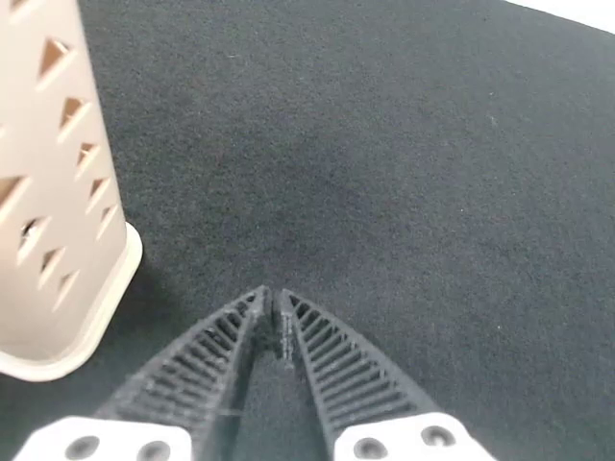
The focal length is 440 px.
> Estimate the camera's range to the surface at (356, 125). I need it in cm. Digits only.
27.6
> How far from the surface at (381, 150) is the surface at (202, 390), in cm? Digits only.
20.8
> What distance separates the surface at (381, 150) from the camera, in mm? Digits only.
270
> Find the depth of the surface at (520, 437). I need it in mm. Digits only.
197
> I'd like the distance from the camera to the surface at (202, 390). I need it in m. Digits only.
0.091
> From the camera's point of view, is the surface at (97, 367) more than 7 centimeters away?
Yes
